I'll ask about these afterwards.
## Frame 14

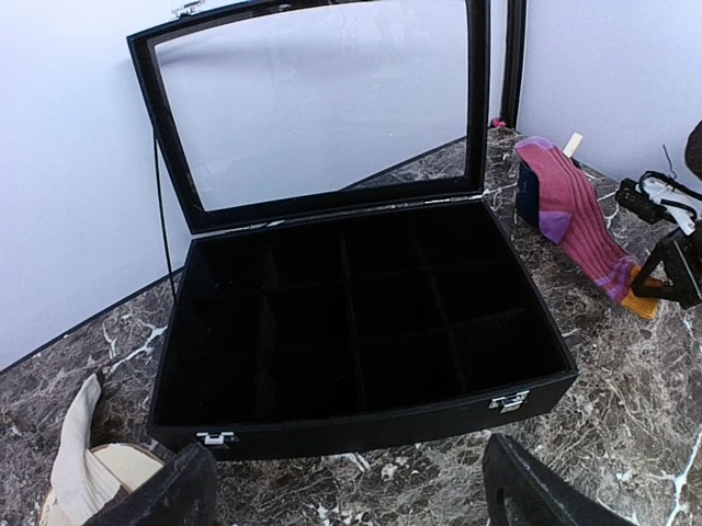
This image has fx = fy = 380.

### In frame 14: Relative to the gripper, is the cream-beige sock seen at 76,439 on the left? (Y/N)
Y

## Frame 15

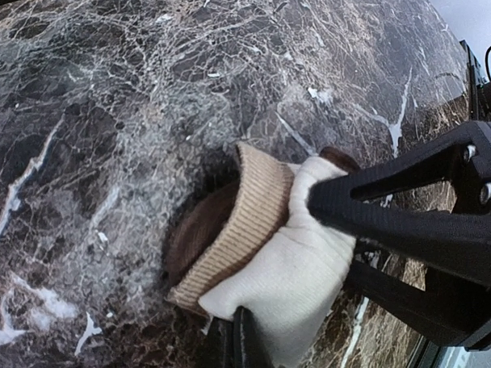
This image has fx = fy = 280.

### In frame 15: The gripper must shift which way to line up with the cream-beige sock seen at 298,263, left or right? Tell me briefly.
Going by the photo, right.

